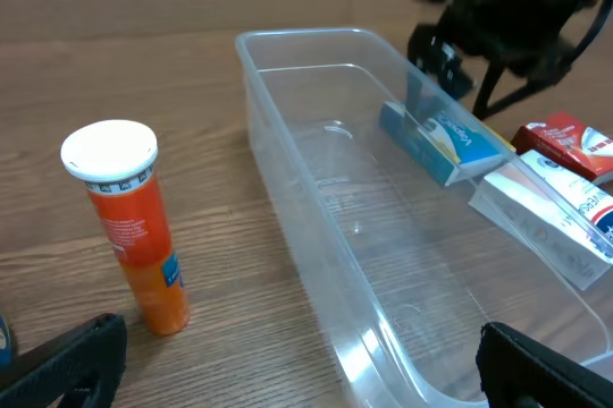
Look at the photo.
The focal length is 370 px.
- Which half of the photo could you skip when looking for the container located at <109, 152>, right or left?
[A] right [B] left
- A
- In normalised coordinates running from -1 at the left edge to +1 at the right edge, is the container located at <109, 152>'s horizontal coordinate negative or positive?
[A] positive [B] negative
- B
